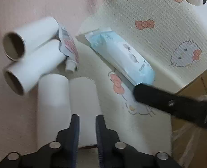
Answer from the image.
- Is the gap between the camera and the cardboard box near (204, 80) smaller than 5.9 in? True or false?
- False
- Tell me how far it is between the cardboard box near (204, 80) and the surface at (83, 64). Round it. Reply in plain English.
- About 12 in.
- What's the camera's distance to the surface at (16, 123)? Round it. Reply in plain English.
- Estimated at 6 in.
- How far is the surface at (197, 80) from me, looking through this camera? Round it. Reply in plain English.
- Looks like 12 in.
